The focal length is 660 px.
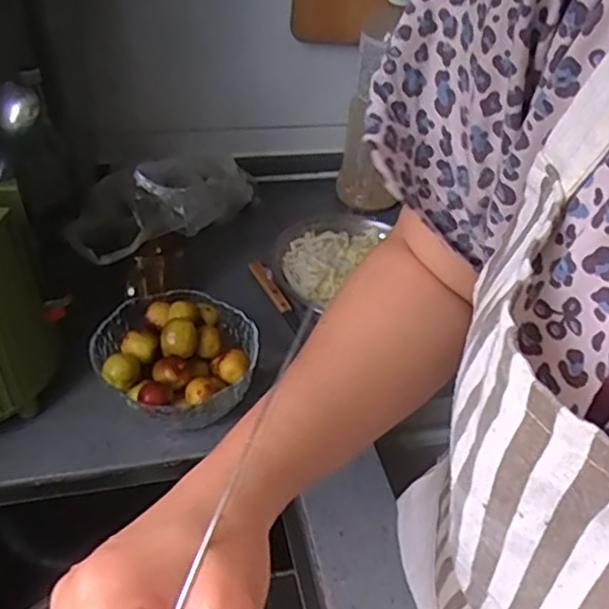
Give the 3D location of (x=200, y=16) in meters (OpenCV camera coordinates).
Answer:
(-0.174, -0.482, 1.109)

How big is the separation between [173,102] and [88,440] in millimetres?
636

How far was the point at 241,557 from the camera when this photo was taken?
0.24 metres

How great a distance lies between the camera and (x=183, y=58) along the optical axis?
1.08 metres

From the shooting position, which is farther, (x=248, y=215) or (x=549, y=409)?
(x=248, y=215)

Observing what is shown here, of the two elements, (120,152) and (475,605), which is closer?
(475,605)

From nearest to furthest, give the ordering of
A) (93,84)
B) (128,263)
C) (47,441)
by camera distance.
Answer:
(47,441) → (128,263) → (93,84)

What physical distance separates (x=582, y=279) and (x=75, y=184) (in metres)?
0.81

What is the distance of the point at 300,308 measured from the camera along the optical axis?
2.530ft

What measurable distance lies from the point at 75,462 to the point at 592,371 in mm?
520

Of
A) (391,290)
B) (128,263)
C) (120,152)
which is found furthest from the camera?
(120,152)

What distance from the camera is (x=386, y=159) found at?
0.30m

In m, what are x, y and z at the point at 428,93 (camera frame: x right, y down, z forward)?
(0.059, -0.100, 0.312)

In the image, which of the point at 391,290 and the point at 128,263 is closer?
the point at 391,290

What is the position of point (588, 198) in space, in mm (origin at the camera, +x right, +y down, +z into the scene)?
(90, -34, 210)

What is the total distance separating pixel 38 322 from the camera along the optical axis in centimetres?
61.9

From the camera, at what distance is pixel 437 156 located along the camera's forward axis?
12.79 inches

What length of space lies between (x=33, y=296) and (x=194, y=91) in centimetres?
61.8

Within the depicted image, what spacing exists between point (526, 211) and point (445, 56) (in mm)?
96

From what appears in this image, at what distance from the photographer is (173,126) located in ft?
3.54

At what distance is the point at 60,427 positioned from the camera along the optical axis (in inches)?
25.11

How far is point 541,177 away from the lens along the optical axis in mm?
233

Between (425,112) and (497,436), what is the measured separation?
0.18 m
